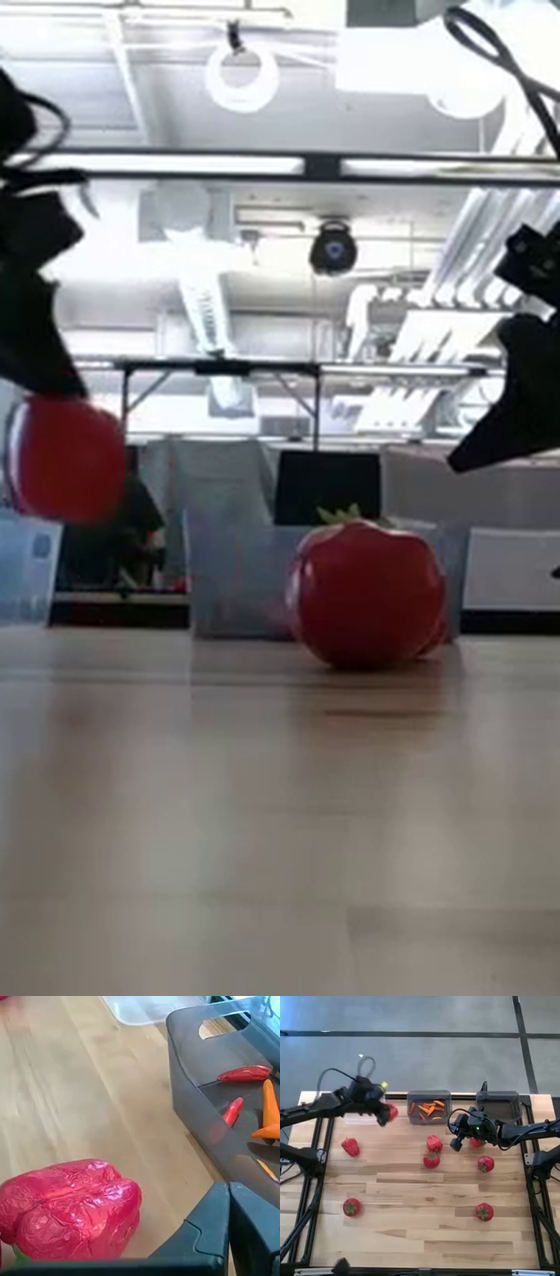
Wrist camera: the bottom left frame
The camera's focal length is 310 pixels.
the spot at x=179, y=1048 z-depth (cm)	26.2
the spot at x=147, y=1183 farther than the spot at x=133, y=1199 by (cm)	5.4
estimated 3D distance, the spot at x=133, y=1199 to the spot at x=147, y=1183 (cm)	5.5
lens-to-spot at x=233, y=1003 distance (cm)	26.3
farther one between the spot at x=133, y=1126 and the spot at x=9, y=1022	spot at x=9, y=1022
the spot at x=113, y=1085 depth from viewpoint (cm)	30.9
